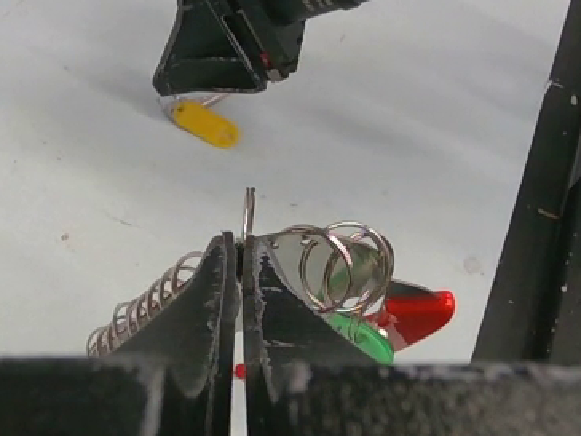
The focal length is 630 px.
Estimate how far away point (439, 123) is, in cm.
46.3
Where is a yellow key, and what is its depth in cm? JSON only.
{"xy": [189, 115], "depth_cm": 43.3}
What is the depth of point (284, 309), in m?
0.099
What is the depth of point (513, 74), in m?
0.502
